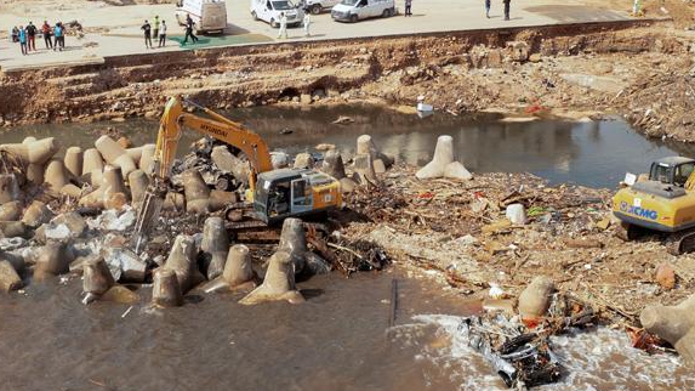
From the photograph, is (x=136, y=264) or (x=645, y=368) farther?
(x=136, y=264)

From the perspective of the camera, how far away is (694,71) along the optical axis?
35.0 meters

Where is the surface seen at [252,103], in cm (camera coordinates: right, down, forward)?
(-302, -292, 3409)

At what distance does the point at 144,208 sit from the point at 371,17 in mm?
20274

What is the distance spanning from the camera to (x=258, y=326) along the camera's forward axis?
1839cm

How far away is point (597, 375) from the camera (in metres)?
16.6

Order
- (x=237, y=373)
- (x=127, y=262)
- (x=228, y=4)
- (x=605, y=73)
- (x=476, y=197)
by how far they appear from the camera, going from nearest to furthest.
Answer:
1. (x=237, y=373)
2. (x=127, y=262)
3. (x=476, y=197)
4. (x=605, y=73)
5. (x=228, y=4)

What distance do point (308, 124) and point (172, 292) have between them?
14.4m

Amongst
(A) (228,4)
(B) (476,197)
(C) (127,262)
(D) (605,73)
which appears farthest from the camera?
(A) (228,4)

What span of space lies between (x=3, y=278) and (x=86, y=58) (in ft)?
47.3

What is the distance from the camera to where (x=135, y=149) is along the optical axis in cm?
2551

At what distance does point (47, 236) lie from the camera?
69.9 ft

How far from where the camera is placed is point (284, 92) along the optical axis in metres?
34.6

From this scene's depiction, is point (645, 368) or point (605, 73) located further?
point (605, 73)

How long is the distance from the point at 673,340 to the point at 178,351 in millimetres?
7808

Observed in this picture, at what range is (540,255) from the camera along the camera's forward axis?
20.8m

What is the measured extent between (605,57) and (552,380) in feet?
78.0

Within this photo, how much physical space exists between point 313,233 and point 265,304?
2.57 metres

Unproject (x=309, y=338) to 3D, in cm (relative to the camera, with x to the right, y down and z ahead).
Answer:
(-63, 235, 1795)

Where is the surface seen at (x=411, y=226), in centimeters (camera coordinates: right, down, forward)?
(133, 63, 2257)

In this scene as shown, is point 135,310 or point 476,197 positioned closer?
point 135,310

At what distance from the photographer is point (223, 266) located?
20.1 metres

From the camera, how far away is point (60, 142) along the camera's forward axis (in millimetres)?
29986
